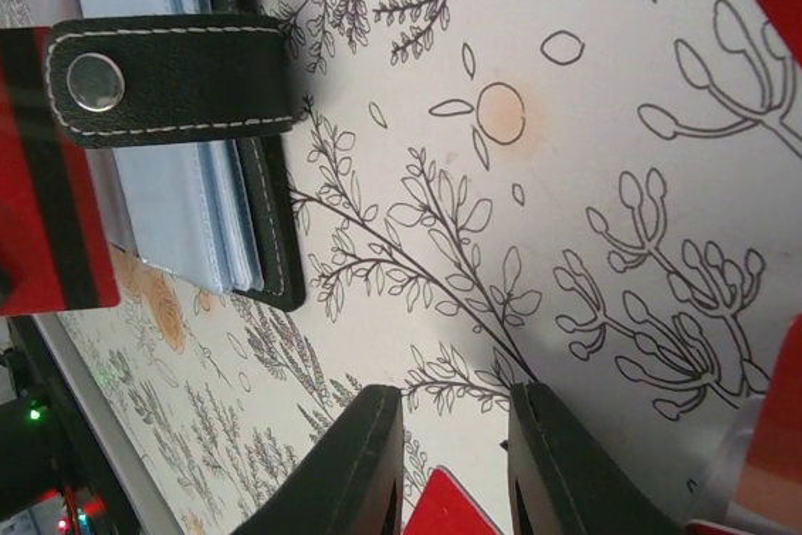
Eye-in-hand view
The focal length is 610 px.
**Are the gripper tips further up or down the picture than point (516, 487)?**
Up

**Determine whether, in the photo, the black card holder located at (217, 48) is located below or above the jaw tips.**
Above

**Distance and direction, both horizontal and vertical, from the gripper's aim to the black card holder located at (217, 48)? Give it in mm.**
Left: 44 mm, then up: 50 mm

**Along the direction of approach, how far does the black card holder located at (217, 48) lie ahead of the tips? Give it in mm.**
Roughly 34 mm

